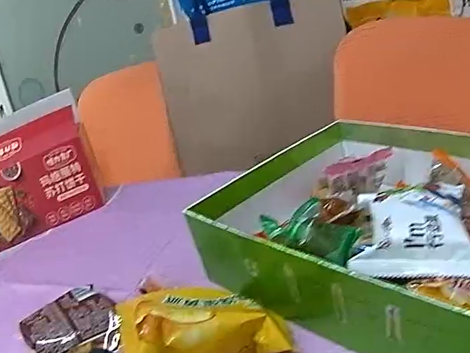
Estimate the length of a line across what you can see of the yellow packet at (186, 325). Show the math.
Real span ≈ 9.8 cm
Endpoints: (122, 332), (279, 317)
Span in pixels = √((279 − 122)² + (332 − 317)²) = 158 px
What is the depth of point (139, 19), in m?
1.057
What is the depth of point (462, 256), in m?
0.220
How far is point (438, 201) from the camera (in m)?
0.253
